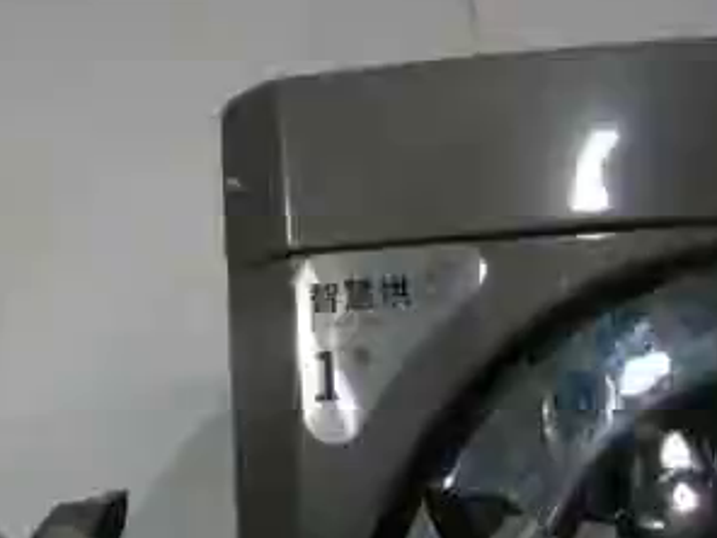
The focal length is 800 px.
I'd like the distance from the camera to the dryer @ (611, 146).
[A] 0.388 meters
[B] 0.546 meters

B

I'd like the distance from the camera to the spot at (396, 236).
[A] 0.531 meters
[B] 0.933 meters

A

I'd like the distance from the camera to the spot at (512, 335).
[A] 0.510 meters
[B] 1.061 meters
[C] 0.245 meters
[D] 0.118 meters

A

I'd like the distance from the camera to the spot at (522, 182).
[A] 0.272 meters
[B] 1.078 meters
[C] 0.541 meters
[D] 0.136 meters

C

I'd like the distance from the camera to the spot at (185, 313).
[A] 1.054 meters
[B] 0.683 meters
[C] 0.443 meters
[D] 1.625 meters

A

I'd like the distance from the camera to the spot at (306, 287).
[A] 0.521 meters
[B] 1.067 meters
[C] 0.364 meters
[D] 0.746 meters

A

